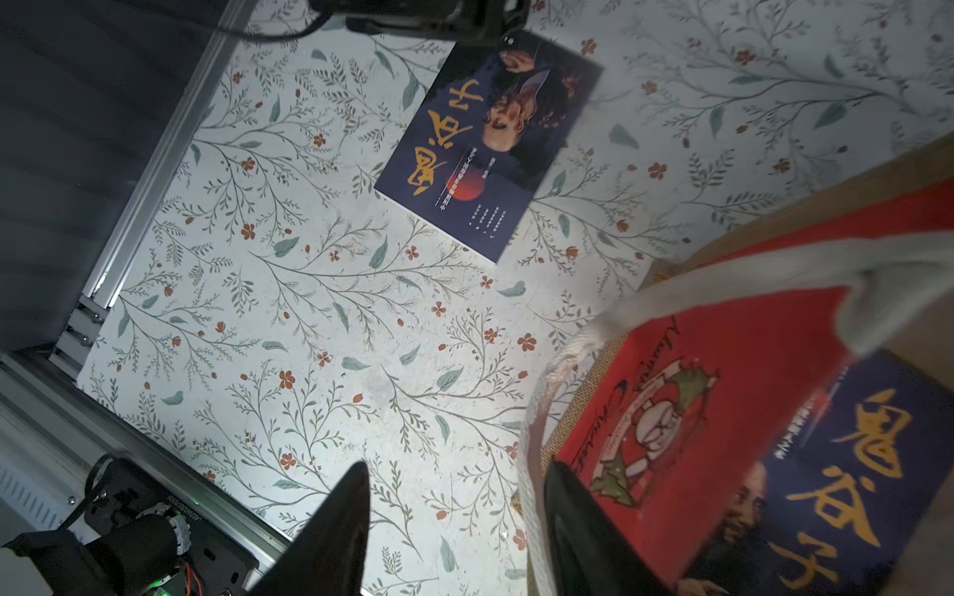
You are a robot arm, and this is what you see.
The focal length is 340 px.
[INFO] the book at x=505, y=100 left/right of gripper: Right.
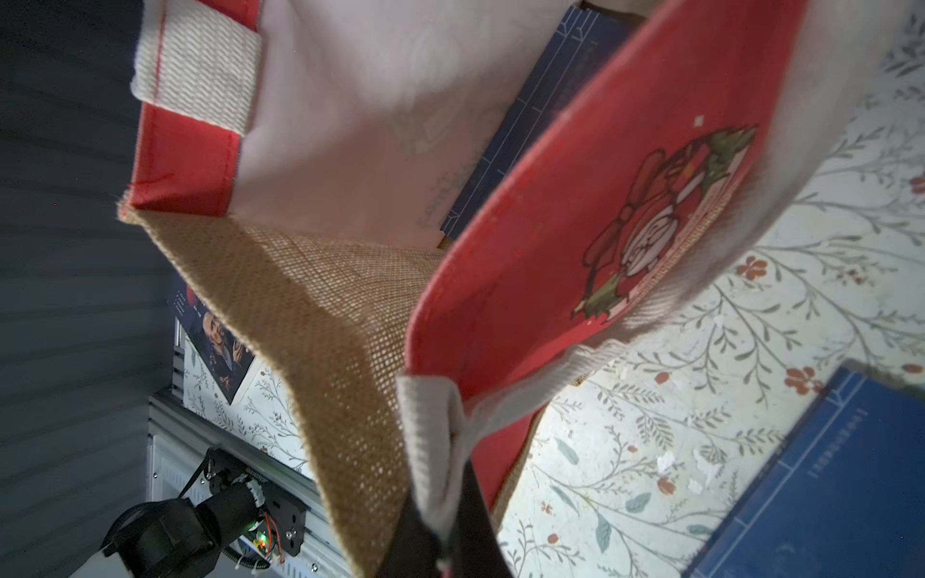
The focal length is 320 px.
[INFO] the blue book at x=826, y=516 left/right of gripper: Right.
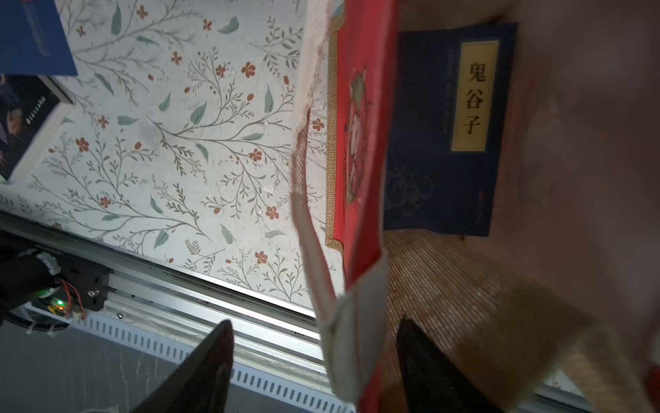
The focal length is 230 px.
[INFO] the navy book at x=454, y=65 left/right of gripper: Right.
